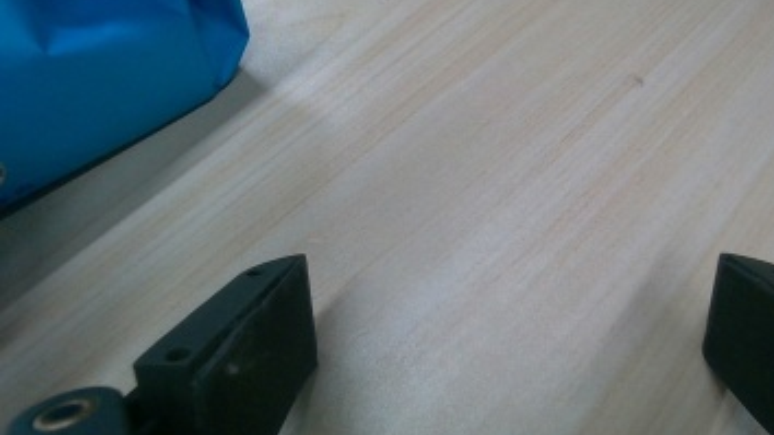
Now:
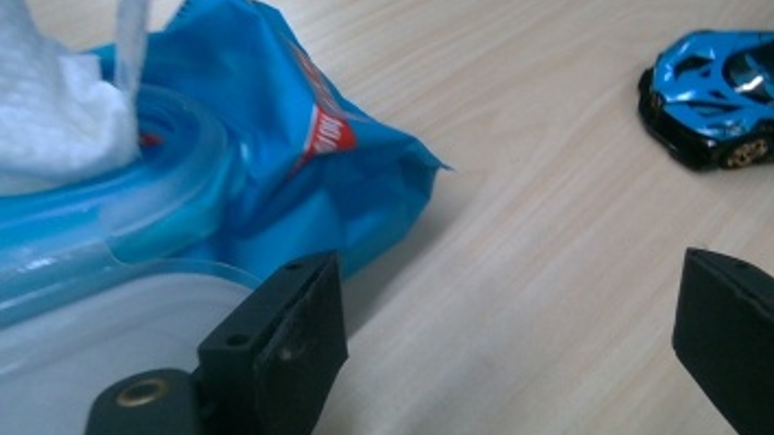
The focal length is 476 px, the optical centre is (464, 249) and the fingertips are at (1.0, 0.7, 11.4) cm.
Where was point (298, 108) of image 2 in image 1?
out of view
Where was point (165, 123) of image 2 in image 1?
out of view
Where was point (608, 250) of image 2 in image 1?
[503, 91]
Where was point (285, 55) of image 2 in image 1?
out of view
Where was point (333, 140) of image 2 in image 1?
out of view
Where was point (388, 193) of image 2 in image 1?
[157, 9]
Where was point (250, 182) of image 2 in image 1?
out of view
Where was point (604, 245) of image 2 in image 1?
[498, 87]
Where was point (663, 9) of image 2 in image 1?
out of view
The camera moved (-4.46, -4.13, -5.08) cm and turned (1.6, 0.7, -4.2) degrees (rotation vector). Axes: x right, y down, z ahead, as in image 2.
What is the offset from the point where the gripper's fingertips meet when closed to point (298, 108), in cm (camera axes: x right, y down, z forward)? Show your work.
Same point in image 1: out of view, so can't triangulate
Depth by eye ≈ 13.0 cm
Right of the camera = (x - centre x) * depth / focal length = (298 - 464) * 13.0 / 476 = -4.5 cm
Down from the camera = (y - centre y) * depth / focal length = (108 - 249) * 13.0 / 476 = -3.9 cm
From the fingertips = (right, down, depth) - fingertips = (-4.5, -3.9, 13.0) - (1.0, 0.7, 11.4) = (-5.5, -4.6, 1.6) cm
Between the fingers? no
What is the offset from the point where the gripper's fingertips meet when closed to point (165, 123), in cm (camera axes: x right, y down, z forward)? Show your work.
Same point in image 1: out of view, so can't triangulate
Depth by eye ≈ 12.6 cm
Right of the camera = (x - centre x) * depth / focal length = (165 - 464) * 12.6 / 476 = -7.9 cm
Down from the camera = (y - centre y) * depth / focal length = (123 - 249) * 12.6 / 476 = -3.3 cm
From the fingertips = (right, down, depth) - fingertips = (-7.9, -3.3, 12.6) - (1.0, 0.7, 11.4) = (-8.9, -4.0, 1.2) cm
Between the fingers? no
